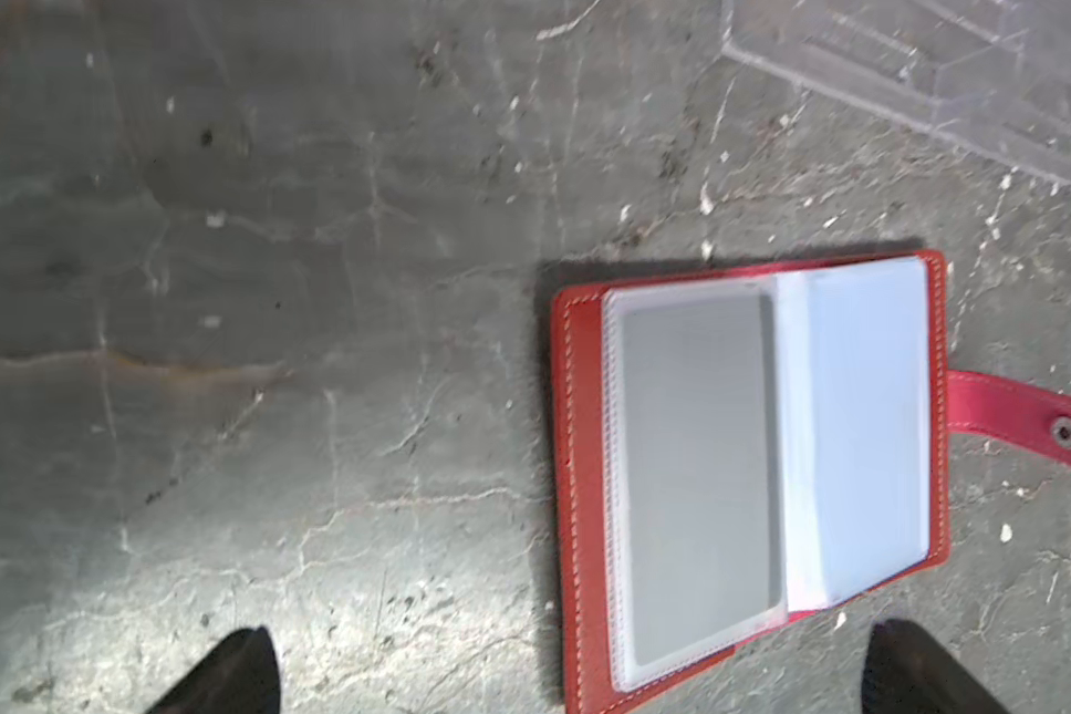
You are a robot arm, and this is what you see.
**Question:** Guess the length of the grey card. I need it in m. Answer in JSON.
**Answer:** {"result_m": 0.095}

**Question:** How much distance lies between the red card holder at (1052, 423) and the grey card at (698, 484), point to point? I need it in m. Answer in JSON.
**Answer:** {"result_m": 0.132}

